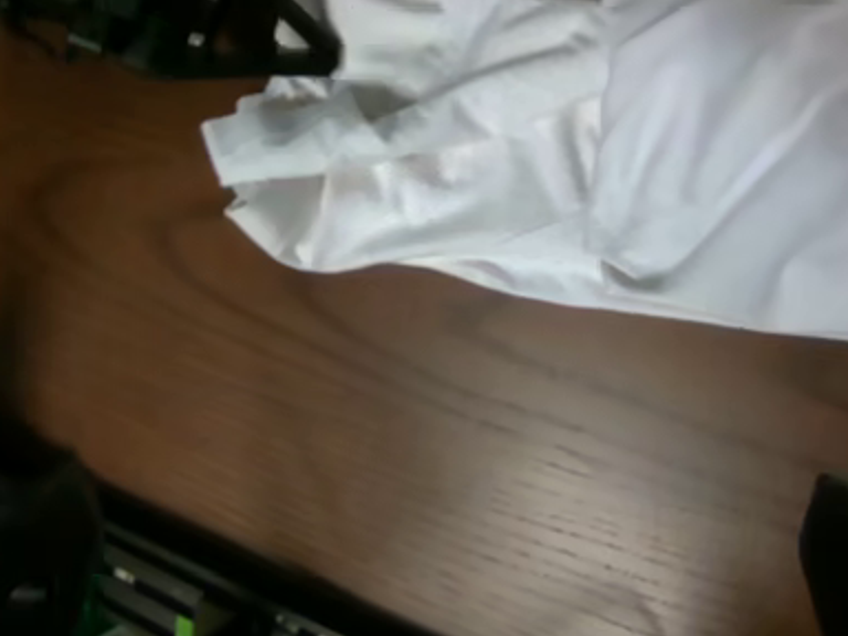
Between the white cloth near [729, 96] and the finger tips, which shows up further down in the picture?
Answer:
the finger tips
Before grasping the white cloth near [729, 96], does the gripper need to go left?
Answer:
no
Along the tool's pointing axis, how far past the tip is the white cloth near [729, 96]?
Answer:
approx. 192 mm
